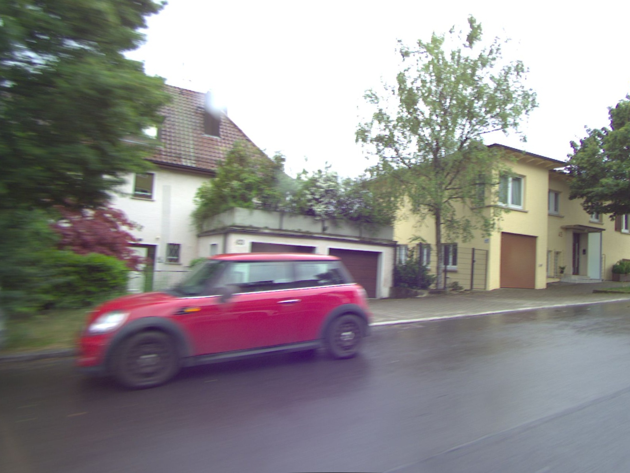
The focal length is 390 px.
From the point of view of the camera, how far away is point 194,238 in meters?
18.3

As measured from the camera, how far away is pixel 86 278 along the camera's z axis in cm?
959

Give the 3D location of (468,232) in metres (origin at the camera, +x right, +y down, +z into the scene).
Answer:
(6.27, -0.14, 15.48)

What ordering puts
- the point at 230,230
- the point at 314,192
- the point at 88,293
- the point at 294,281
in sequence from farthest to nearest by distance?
the point at 314,192 > the point at 230,230 > the point at 88,293 > the point at 294,281

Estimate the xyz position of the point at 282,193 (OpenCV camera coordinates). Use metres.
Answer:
(-1.11, -1.44, 13.72)

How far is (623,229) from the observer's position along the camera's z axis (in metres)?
21.8

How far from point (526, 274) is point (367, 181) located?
849 cm

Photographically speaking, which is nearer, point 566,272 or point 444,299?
point 444,299

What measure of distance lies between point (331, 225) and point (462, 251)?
6527 mm

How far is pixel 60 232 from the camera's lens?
10135mm

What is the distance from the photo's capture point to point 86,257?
379 inches

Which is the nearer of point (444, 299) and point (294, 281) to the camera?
point (294, 281)

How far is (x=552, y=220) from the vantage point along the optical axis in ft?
62.6

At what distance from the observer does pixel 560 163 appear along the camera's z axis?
17238mm

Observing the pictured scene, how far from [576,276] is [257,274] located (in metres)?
18.8

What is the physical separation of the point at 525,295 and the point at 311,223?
7.71 m

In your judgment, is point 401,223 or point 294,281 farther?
point 401,223

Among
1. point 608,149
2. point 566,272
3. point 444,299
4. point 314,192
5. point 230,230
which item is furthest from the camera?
point 566,272

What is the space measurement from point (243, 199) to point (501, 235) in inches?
429

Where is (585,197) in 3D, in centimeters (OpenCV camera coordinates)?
(1229, -171, 1690)

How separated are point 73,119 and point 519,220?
54.1ft

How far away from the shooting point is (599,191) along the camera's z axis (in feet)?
50.0

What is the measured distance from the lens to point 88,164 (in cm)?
581
